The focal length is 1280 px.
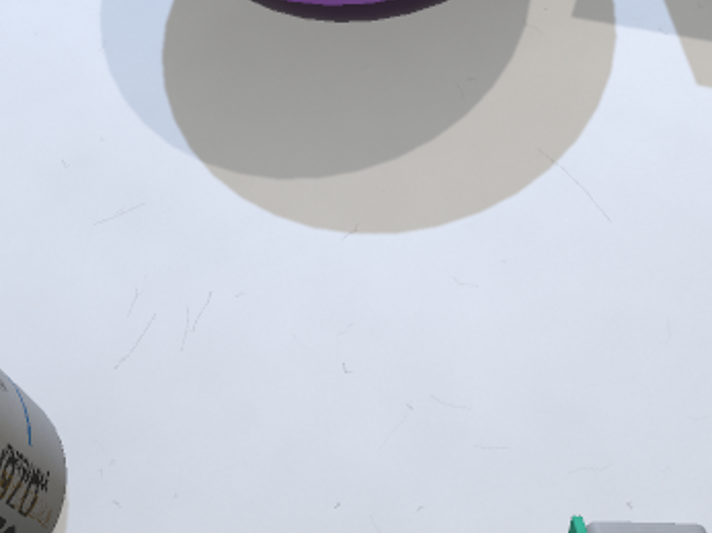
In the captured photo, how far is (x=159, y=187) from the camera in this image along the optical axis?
0.334 m

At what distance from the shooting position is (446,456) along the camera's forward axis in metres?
0.298

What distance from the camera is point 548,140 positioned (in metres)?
0.328

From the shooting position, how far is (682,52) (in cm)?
33.5

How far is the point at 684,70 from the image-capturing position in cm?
33.3

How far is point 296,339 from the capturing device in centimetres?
31.3

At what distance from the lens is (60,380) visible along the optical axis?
12.38 inches

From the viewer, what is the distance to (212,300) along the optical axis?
0.319 m

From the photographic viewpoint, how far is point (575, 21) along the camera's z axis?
0.342m
